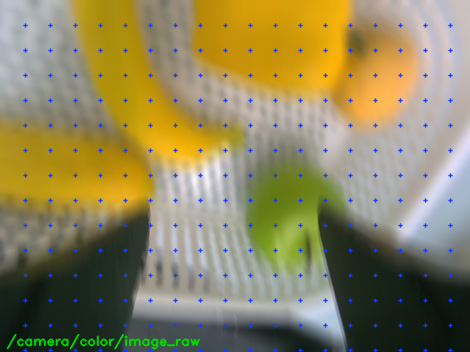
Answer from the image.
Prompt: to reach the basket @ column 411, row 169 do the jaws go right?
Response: yep

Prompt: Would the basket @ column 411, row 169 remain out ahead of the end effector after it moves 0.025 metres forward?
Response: yep

